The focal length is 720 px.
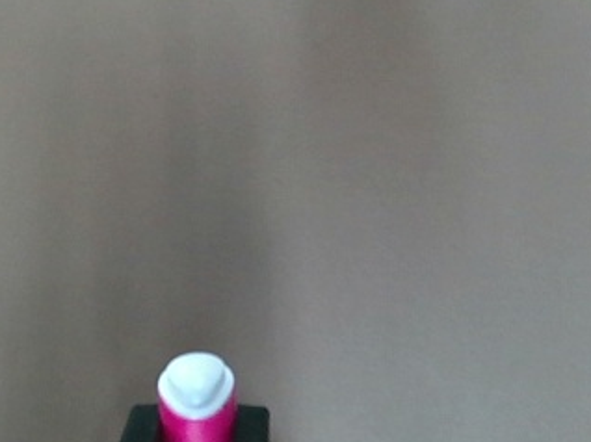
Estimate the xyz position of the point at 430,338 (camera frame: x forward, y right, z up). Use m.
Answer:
(0.367, 0.067, -0.059)

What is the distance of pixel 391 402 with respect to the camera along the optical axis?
0.36 meters

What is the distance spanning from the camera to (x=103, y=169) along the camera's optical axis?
0.39 metres

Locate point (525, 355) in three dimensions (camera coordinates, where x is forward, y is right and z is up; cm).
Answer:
(36.5, 11.3, -6.6)

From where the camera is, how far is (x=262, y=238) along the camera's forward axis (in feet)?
1.24

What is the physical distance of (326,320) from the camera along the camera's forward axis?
368 mm

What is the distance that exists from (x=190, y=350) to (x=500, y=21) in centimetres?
25.2

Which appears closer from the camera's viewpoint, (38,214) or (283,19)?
(38,214)

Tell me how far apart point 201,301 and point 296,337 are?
0.05 meters

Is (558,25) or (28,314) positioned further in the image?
(558,25)

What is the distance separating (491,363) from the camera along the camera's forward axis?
36.4cm

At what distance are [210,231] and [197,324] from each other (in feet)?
0.16

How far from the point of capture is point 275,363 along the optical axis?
362 millimetres

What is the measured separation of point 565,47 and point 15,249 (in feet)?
1.06

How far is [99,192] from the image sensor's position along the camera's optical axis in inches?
15.12

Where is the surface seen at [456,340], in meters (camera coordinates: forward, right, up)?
(0.367, 0.079, -0.060)

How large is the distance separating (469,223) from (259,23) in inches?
6.44

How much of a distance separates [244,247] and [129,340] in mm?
76

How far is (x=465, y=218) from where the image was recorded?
0.38 m

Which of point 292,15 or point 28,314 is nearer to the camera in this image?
point 28,314

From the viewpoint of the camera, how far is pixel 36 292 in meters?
0.37
